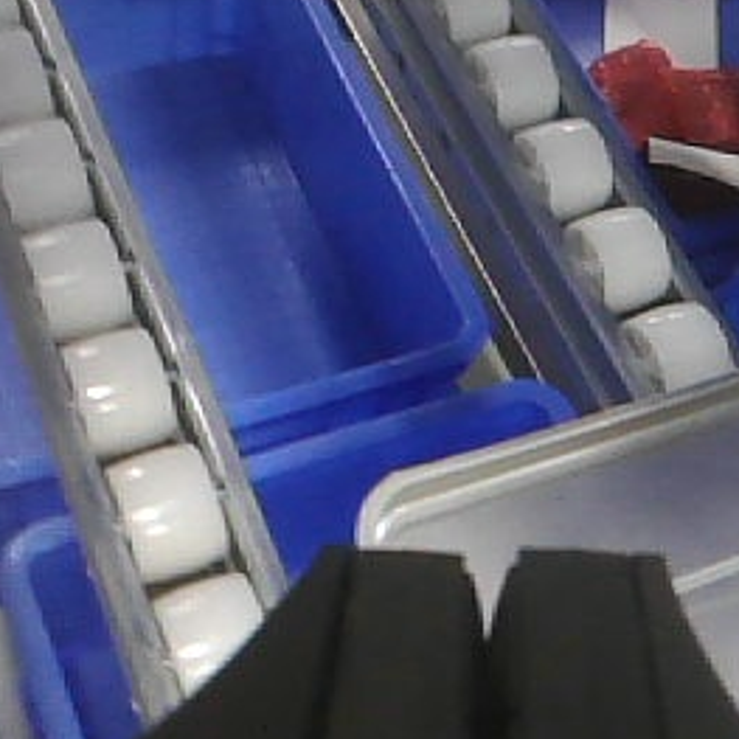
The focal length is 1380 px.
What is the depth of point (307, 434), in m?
0.78
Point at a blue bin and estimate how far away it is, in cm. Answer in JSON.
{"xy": [313, 268], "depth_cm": 94.1}
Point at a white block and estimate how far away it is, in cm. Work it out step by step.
Position in the image: (164, 487)
Edge pixels: (123, 528), (217, 497)
Apparent size = sqrt((217 - 123)^2 + (528 - 497)^2) = 99 px
True size ≈ 2.3 cm
Distance from the camera = focal length * true size / apparent size = 1380 * 2.3 / 99 = 32.1 cm
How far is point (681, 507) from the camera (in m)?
0.34
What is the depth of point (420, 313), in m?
0.85
